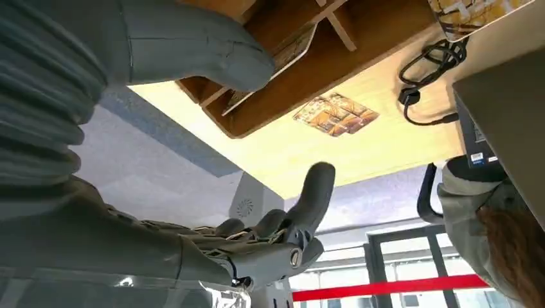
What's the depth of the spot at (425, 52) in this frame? 11.4 in.
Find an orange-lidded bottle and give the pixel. Orange-lidded bottle not visible.
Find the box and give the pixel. (360, 38)
